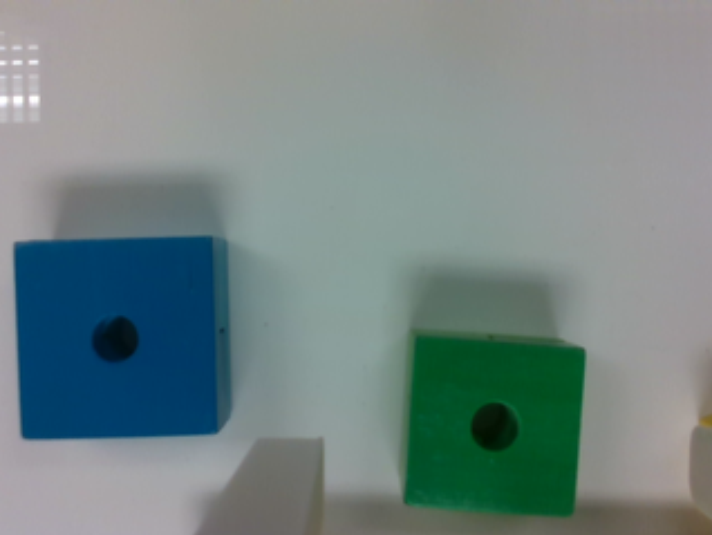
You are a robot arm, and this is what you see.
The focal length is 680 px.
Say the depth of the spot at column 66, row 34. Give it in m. Seen from the camera, the spot at column 66, row 34 lies at a depth of 0.256 m.
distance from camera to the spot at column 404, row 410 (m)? The photo places the spot at column 404, row 410 at a depth of 0.258 m.
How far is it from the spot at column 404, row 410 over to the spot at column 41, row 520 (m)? The spot at column 404, row 410 and the spot at column 41, row 520 sit about 0.143 m from each other.
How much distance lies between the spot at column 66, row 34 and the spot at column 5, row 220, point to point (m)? The spot at column 66, row 34 and the spot at column 5, row 220 sit about 0.072 m from each other.
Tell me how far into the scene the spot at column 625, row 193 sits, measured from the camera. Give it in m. Seen from the camera, the spot at column 625, row 193 lies at a depth of 0.259 m.
